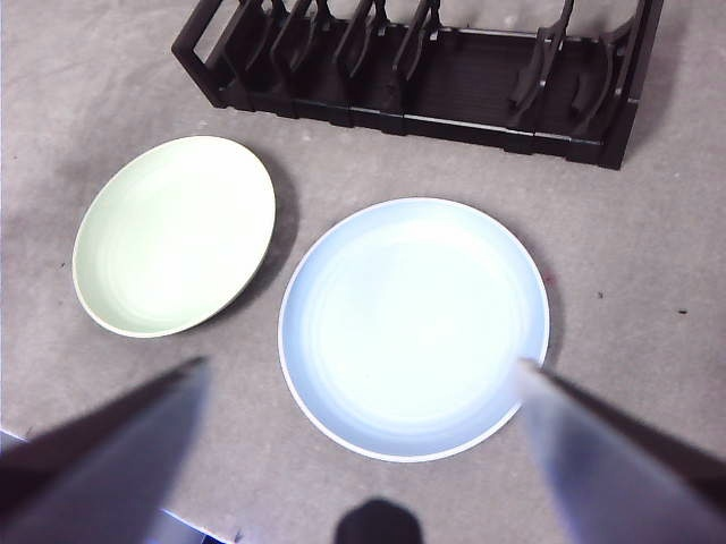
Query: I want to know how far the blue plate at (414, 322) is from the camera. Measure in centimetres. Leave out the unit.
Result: 39.9
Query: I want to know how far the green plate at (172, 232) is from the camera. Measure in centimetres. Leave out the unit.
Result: 49.2
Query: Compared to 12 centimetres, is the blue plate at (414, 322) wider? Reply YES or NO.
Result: YES.
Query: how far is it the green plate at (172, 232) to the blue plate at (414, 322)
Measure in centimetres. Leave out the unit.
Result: 25.5
